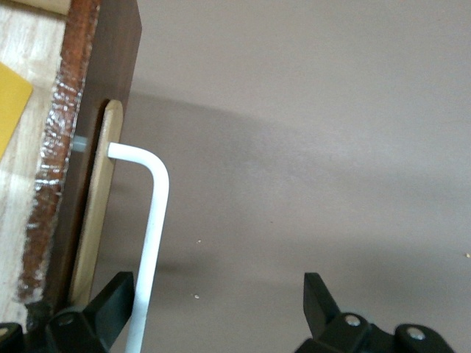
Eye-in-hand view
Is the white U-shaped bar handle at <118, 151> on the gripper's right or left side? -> left
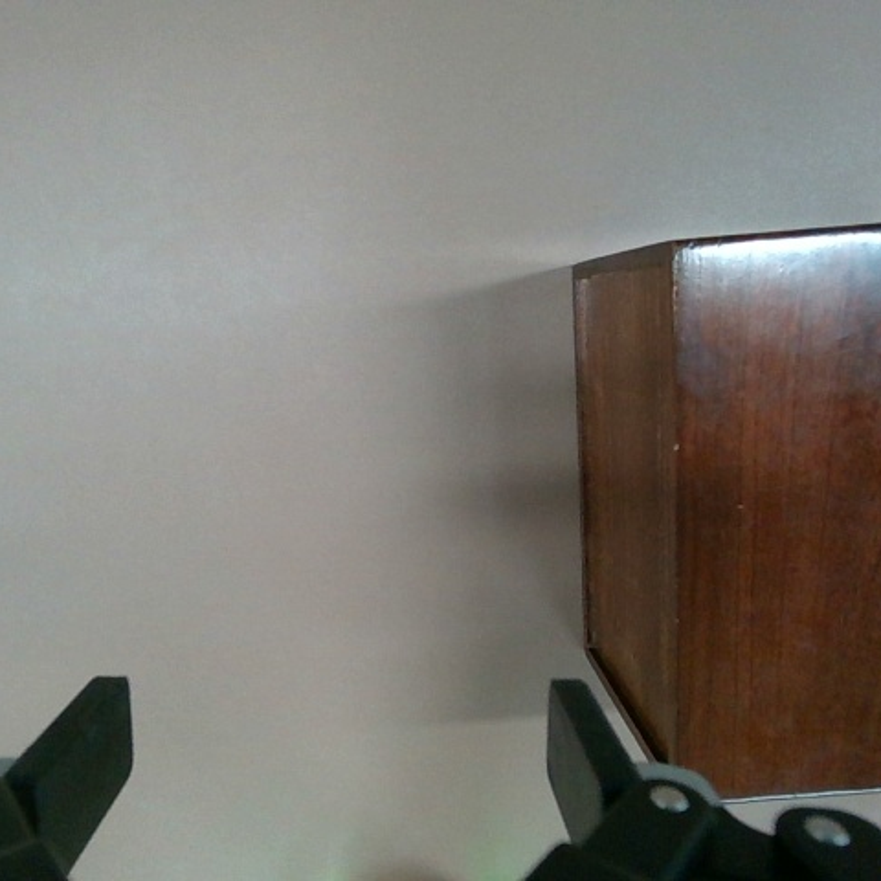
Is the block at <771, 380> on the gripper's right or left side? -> right
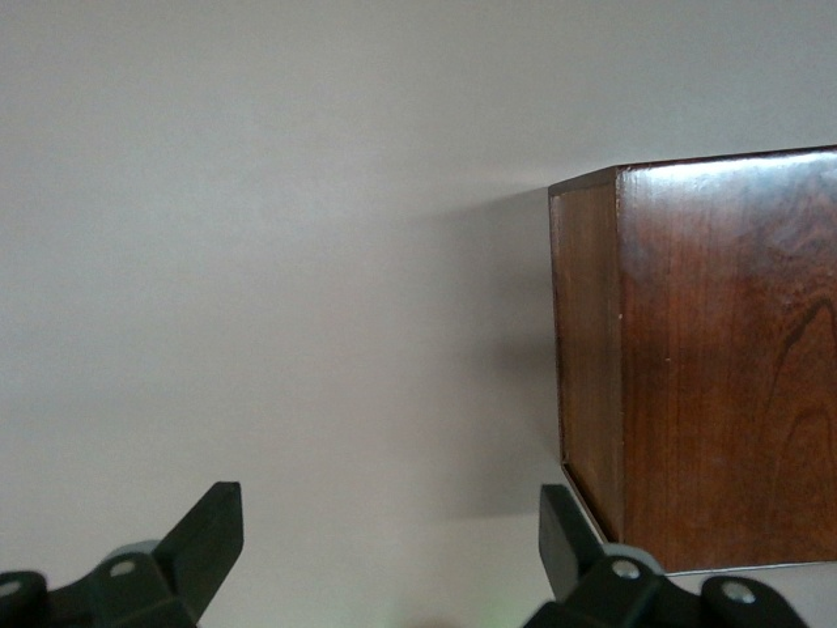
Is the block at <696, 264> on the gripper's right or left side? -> right
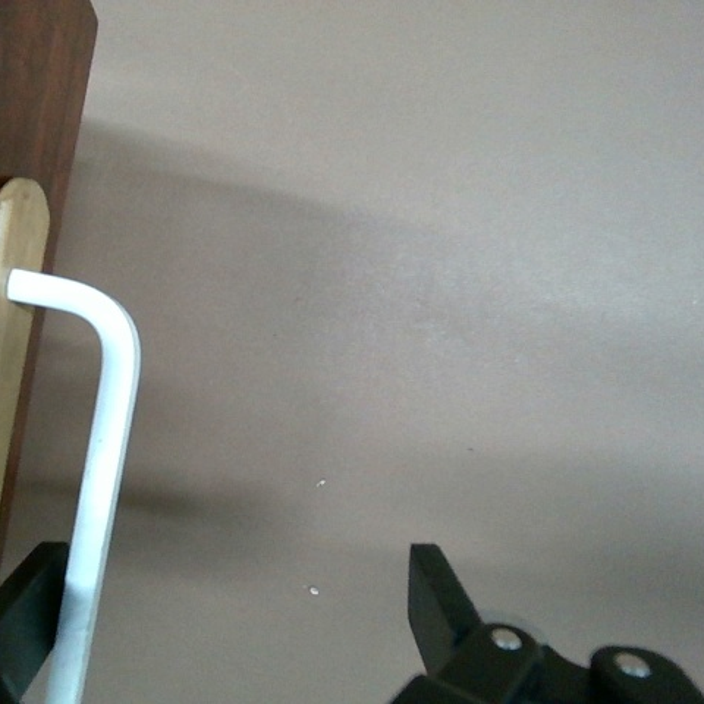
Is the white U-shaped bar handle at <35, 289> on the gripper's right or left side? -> left
